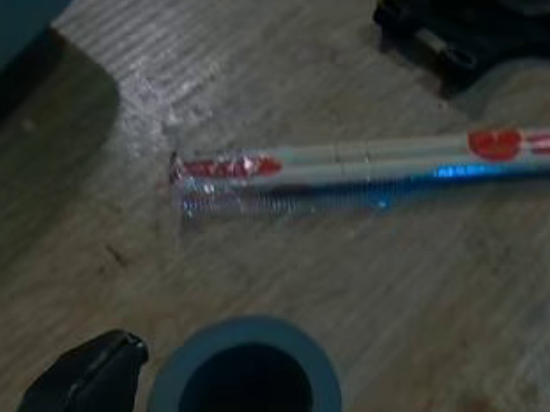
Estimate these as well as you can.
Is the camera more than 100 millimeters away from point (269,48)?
yes
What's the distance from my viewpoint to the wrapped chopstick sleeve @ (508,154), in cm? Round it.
Maybe 16 centimeters.
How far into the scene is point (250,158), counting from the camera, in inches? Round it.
Roughly 6 inches.
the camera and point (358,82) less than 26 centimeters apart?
yes
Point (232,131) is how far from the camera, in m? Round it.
Its depth is about 0.17 meters.
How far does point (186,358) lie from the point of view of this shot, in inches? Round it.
Close to 4 inches.
